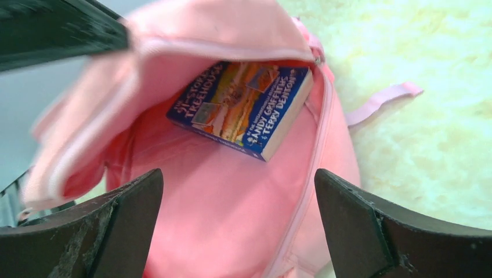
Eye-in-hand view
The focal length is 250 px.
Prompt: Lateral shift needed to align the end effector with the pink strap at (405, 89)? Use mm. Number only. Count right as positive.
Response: 224

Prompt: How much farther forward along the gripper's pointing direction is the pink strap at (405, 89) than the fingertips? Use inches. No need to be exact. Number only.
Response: 8

